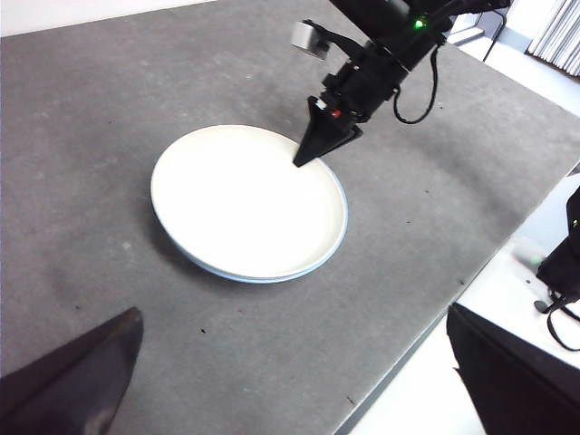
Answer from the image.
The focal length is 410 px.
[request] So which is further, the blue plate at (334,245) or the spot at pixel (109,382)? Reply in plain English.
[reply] Of the blue plate at (334,245) and the spot at pixel (109,382), the camera is farther from the blue plate at (334,245).
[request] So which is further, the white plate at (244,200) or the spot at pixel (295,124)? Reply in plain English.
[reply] Of the white plate at (244,200) and the spot at pixel (295,124), the camera is farther from the spot at pixel (295,124).
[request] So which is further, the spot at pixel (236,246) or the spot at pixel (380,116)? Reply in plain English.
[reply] Of the spot at pixel (236,246) and the spot at pixel (380,116), the camera is farther from the spot at pixel (380,116).
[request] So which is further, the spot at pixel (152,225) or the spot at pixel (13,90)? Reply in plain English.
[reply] Of the spot at pixel (152,225) and the spot at pixel (13,90), the camera is farther from the spot at pixel (13,90).
